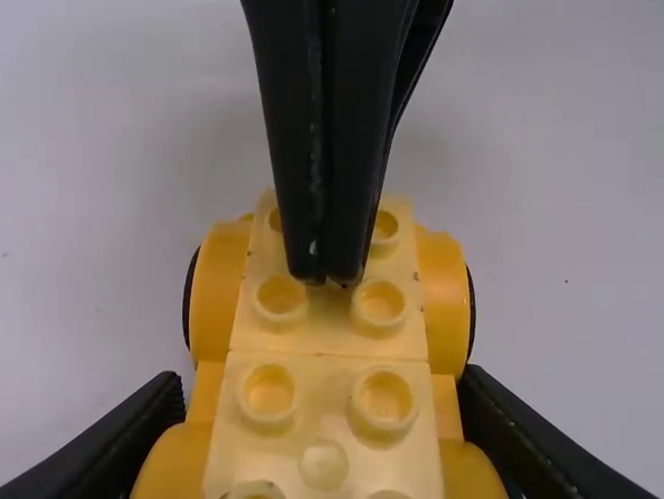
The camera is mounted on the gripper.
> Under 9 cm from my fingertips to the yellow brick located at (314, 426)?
yes
